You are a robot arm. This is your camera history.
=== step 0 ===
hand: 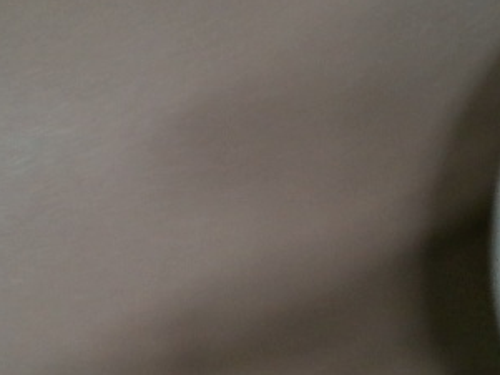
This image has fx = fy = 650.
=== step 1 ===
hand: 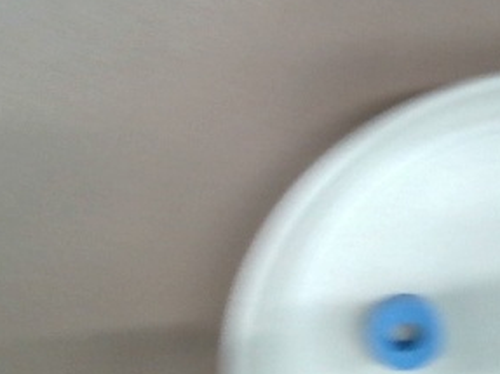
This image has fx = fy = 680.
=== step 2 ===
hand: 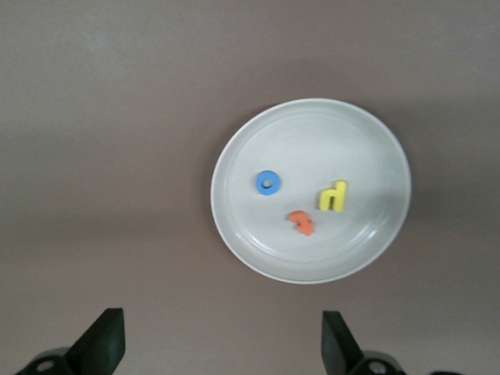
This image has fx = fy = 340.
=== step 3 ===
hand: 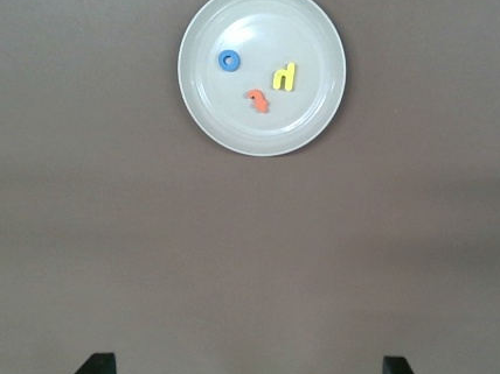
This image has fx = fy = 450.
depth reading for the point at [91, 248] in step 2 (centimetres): 40
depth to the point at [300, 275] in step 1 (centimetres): 21
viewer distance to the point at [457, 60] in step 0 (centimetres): 20
